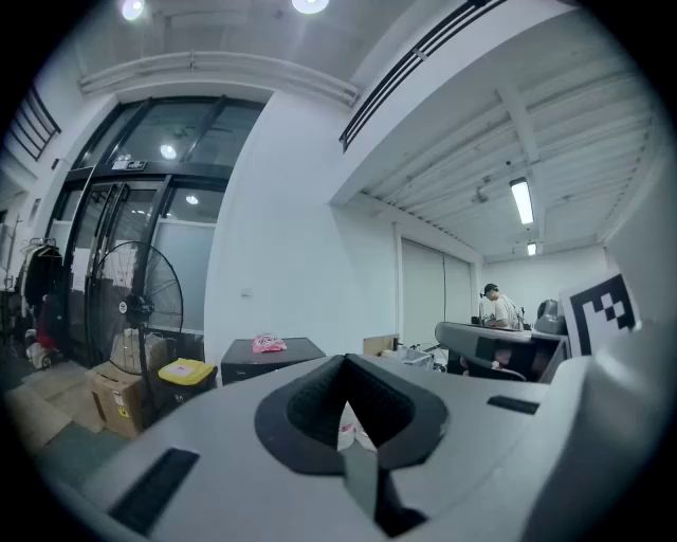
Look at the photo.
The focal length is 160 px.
Query: depth of pixel 483,268
Give it in m. Reply in plain English.
Result: Measured from the camera, pixel 483,268 is 3.94 m away.
Query: Could you estimate how far pixel 220,264 is from the camera? Give it in m. Reply in plain English.
Result: In this image, the depth of pixel 220,264 is roughly 1.31 m.
Query: Depth to pixel 339,190, please. Give it in m. Reply in plain English.
Result: Pixel 339,190 appears at a camera distance of 1.65 m.
Query: If I'm looking through this camera, how far away is pixel 379,268? Give it in m. Reply in plain English.
Result: The range from the camera to pixel 379,268 is 2.11 m.
Query: Estimate depth: pixel 477,256. Give it in m. Reply in plain English.
Result: The distance from the camera to pixel 477,256 is 3.78 m.
Query: From where this photo was taken, how far away is pixel 415,179? Give it in m. Reply in plain English.
Result: Seen from the camera, pixel 415,179 lies at a depth of 1.65 m.
